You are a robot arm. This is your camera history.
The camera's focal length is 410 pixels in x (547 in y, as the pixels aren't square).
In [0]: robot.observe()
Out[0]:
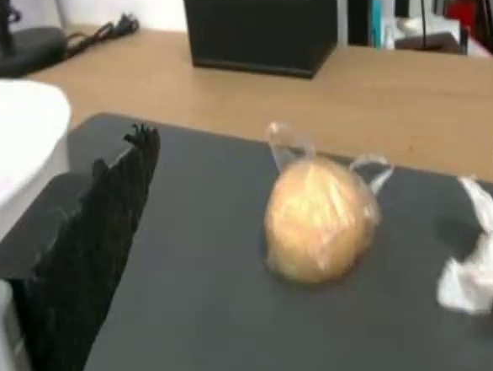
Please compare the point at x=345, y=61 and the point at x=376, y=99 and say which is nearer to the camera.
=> The point at x=376, y=99.
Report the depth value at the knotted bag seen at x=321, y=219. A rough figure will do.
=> 283 mm.
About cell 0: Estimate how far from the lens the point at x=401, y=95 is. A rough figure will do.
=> 494 mm.
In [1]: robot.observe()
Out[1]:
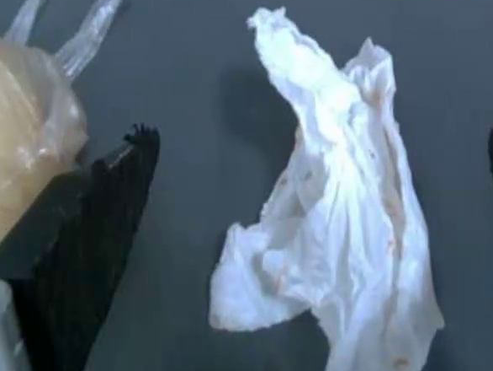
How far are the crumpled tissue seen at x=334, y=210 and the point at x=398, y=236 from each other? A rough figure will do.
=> 22 mm.
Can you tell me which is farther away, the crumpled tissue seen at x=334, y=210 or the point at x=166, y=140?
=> The point at x=166, y=140.
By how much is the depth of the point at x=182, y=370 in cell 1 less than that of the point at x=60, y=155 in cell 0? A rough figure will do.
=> 162 mm.
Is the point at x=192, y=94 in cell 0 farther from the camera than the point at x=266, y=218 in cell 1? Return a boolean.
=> True
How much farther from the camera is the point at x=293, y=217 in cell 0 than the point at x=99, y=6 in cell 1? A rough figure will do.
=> 106 mm.
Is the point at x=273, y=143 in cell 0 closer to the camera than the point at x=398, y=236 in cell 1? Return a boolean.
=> False
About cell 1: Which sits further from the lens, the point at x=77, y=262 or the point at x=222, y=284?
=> The point at x=222, y=284.
